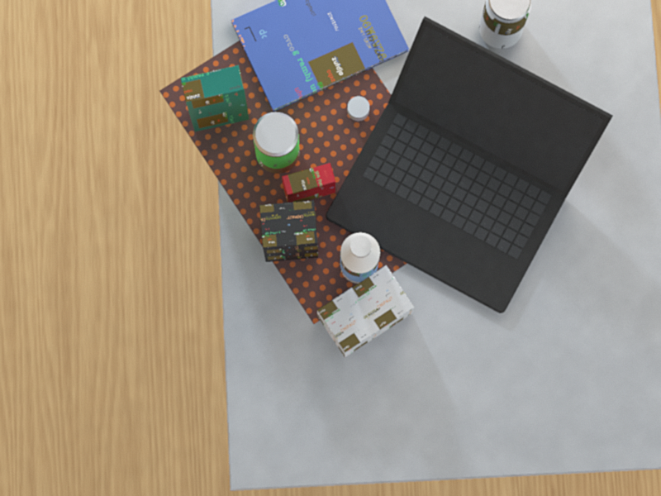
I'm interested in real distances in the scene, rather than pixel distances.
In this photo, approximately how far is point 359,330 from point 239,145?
1.140 feet

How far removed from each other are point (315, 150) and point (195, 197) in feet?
2.99

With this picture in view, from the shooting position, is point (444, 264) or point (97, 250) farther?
point (97, 250)

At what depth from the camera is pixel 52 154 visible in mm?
3568

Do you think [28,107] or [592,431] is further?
[28,107]

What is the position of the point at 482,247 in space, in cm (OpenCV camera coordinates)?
(22.7, -0.1, 263.8)

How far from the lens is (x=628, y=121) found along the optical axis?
8.813 feet

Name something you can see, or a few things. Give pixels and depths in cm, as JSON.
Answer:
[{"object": "cylinder", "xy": [358, 108], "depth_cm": 266.7}, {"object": "laptop", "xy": [468, 165], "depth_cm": 266.0}]

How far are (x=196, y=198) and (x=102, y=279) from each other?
249 millimetres

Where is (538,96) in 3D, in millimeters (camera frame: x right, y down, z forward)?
(299, -218, 2537)

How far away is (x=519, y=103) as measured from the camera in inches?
100.89

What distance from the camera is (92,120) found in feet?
11.75

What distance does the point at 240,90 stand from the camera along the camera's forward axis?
2.52m

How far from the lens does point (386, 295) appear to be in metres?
2.57

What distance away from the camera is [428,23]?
2.53m

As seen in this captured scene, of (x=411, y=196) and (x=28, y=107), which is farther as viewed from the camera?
(x=28, y=107)

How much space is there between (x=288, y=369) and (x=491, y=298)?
319 millimetres

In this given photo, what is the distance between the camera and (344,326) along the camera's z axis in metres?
2.56
